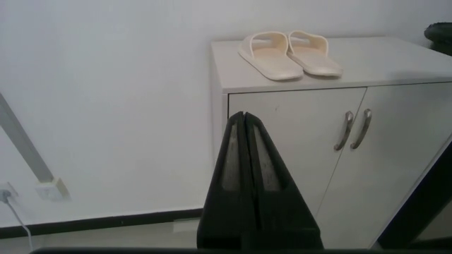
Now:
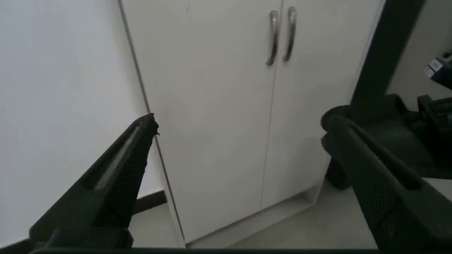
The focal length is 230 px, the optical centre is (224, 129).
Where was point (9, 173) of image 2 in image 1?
[116, 167]
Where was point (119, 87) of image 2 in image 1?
[205, 121]
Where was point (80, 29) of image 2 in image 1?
[188, 78]
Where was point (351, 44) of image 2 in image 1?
[426, 138]
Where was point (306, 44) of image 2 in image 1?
[376, 136]
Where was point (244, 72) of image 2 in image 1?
[312, 152]
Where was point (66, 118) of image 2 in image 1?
[161, 138]
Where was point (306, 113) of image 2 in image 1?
[363, 186]
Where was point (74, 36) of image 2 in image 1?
[182, 83]
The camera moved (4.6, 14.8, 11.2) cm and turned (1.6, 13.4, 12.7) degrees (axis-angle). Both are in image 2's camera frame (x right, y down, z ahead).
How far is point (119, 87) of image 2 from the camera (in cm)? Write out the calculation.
In image 1: (205, 121)
Lens distortion: small
Corrected for the turn = (205, 121) rotated by (-1.6, -13.4, -12.7) degrees = (149, 138)
Shift in y = 138 - 87 = 51 px
Pixels from centre = 138 - 129 = 9 px
Depth = (focal length * move down - pixels from centre * move ahead) / shift = (230 * 14.8 - 9 * 11.2) / 51 = (3404 - 100.8) / 51 = 3303.2 / 51 = 64.8 cm
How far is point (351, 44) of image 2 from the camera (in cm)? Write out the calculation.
In image 1: (426, 138)
Lens distortion: too large to triangulate
Depth ≈ 54.3 cm
